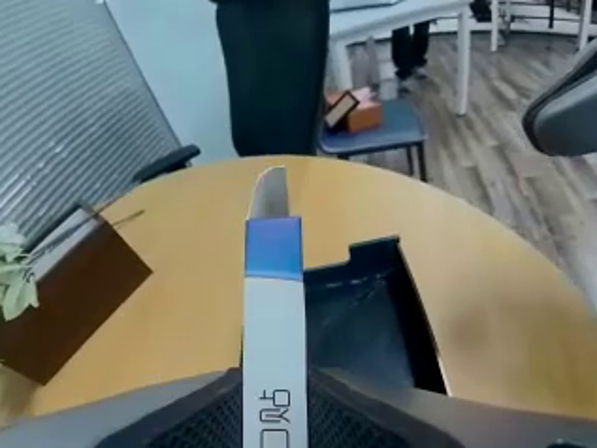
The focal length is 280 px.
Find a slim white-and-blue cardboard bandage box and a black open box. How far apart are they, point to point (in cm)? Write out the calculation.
Slim white-and-blue cardboard bandage box: pixel (275, 311), depth ≈ 10.0 cm
Black open box: pixel (381, 253), depth ≈ 22.5 cm
Gap across the image ≈ 9.4 cm
Depth gap = 22.5 − 10.0 = 12.5 cm
Total distance = √(gap across the image² + depth gap²) = √(9.4² + 12.5²) = 15.6 cm
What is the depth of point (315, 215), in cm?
33.3
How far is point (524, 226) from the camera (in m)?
0.940
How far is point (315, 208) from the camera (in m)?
0.342
